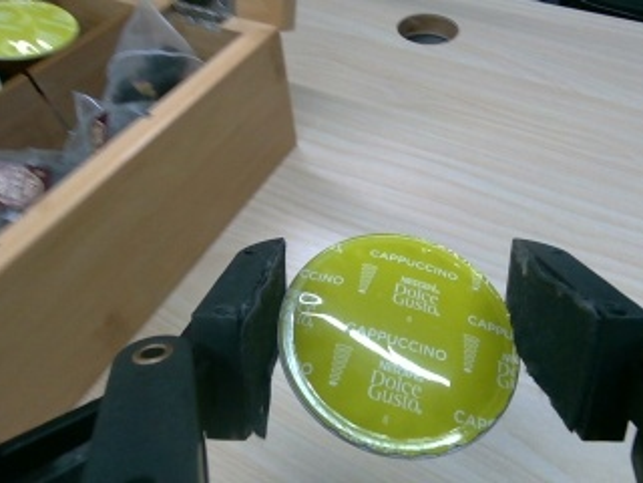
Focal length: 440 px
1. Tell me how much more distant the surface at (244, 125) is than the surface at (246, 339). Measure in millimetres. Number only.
146
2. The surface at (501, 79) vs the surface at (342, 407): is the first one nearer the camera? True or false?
false
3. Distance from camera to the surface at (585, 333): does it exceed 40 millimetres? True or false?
true
